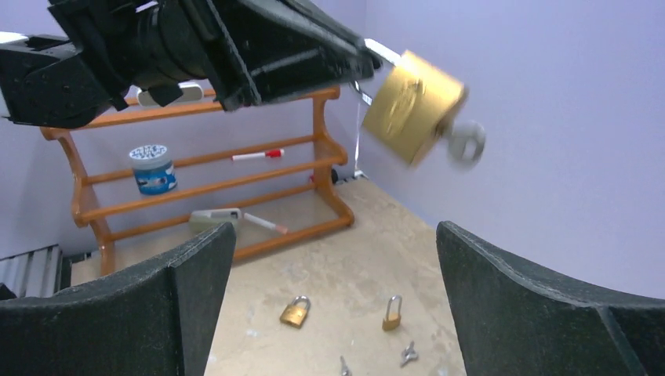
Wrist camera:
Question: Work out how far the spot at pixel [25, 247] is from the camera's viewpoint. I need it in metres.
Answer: 0.670 m.

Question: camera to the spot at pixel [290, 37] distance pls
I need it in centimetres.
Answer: 21.0 cm.

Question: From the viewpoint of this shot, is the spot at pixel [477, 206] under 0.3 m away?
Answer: No.

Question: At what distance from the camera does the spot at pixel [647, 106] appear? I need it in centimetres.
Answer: 41.1 cm.

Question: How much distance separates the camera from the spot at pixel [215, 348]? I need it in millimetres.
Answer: 517 mm.

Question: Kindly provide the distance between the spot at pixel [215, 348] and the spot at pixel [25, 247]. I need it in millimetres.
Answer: 480 mm.

